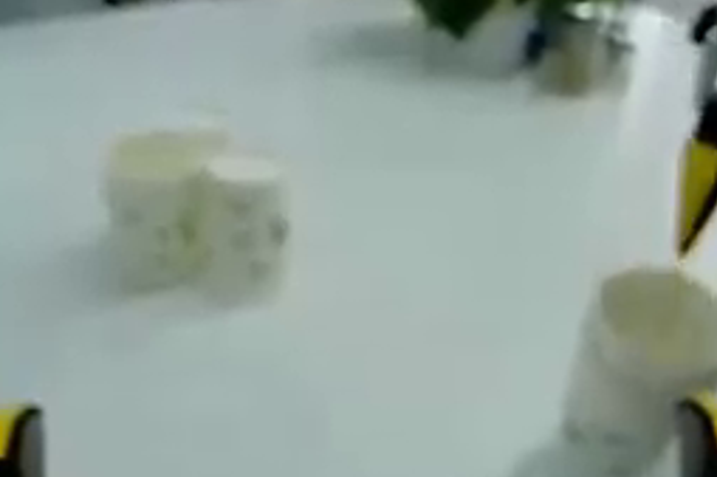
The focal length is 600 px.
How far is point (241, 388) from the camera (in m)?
0.307
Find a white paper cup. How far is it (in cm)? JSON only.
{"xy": [244, 187], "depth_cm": 34.5}
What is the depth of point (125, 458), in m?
0.253
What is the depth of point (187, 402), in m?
0.293
